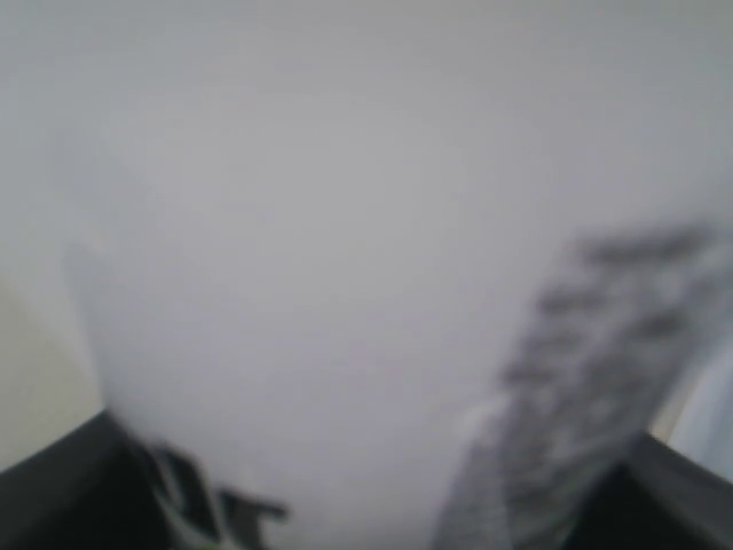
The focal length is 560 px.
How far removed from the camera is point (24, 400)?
179 millimetres

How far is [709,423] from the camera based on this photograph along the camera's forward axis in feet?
0.482

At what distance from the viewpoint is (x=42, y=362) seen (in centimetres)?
18.9

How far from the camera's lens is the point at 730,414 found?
14.7 cm

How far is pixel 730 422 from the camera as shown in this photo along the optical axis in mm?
146

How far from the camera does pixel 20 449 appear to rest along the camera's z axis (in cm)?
16.7

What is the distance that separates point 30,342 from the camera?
0.641 ft

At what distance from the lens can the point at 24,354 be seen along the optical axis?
192 mm

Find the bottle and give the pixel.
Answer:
[345, 253]
